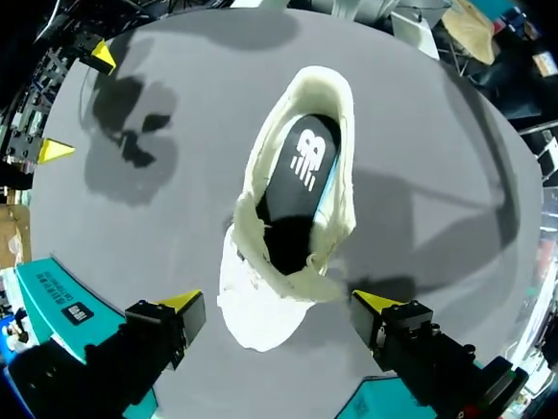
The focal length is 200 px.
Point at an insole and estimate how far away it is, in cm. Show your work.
Location: (288, 205)
Endpoints: (267, 183), (321, 200)
Span in pixels = sqrt((321 - 267)^2 + (200 - 183)^2) = 57 px
Actual span ≈ 5.5 cm
Depth = focal length * actual span / span in pixels = 200 * 5.5 / 57 = 19.3 cm
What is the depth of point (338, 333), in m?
0.247
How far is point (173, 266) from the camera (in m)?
0.242
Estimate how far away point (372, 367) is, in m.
0.251
